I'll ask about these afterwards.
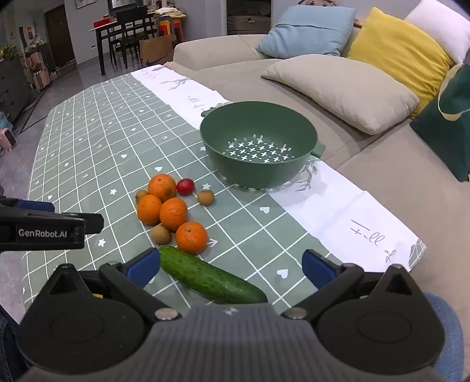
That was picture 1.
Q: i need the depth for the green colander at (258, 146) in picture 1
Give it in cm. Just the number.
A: 44.2
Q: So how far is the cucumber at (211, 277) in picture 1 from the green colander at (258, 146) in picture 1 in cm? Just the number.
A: 29.4
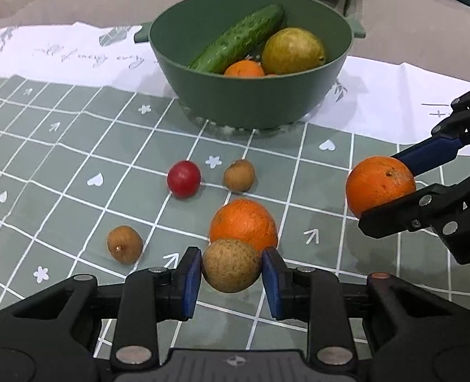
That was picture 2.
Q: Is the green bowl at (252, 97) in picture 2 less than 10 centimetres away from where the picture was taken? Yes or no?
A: no
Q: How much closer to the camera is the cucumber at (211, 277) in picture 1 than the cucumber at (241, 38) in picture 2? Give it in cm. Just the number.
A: 9.6
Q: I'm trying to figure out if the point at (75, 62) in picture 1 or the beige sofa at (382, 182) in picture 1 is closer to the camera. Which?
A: beige sofa at (382, 182) in picture 1
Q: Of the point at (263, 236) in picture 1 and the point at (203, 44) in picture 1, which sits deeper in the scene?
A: point at (203, 44) in picture 1
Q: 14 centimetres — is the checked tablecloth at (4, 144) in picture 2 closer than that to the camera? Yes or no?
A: no
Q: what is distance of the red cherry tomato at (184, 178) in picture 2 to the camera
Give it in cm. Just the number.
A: 26.4
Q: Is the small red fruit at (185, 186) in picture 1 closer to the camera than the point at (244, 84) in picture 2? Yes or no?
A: no
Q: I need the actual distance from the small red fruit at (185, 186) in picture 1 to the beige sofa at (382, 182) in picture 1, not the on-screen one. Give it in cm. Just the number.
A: 37.9
